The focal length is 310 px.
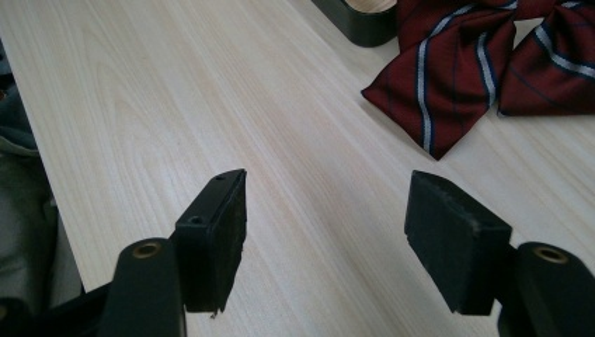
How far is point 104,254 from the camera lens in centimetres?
19.2

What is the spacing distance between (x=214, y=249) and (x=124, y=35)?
0.244 metres

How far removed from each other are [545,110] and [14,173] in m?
0.413

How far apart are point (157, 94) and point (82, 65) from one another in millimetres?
79

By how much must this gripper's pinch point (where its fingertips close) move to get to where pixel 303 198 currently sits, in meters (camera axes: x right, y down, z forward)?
(-0.005, 0.009, 0.068)

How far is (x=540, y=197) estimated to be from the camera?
160 mm

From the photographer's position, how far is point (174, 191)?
0.196m

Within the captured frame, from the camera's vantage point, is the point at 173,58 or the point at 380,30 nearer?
the point at 380,30

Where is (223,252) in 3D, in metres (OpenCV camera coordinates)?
(-0.019, 0.021, 0.078)

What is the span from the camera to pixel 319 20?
0.701ft

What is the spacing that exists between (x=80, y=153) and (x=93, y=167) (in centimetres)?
1.7

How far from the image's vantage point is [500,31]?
0.159 m

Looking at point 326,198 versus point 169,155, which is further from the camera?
point 169,155

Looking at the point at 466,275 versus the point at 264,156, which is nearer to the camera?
the point at 466,275

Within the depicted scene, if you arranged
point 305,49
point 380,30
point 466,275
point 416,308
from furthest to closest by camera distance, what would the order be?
point 305,49 > point 380,30 > point 416,308 > point 466,275

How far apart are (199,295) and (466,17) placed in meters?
0.183

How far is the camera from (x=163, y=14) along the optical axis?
0.241 metres

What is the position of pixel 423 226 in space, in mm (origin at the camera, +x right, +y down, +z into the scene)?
(38, 17, 92)

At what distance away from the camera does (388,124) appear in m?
0.185

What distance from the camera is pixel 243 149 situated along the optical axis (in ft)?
0.644

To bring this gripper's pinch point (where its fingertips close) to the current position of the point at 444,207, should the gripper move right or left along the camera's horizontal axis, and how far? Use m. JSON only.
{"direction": "right", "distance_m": 0.030}

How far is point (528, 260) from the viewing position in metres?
0.063

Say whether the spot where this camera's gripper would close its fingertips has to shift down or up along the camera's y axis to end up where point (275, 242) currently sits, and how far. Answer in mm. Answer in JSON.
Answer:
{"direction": "down", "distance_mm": 34}

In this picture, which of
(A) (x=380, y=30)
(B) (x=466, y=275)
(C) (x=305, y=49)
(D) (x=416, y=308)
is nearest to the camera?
(B) (x=466, y=275)

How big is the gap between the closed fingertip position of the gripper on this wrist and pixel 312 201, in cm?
6.8

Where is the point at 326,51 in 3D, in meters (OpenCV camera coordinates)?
(0.020, -0.080, 0.206)

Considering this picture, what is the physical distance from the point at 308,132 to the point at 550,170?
0.135 metres
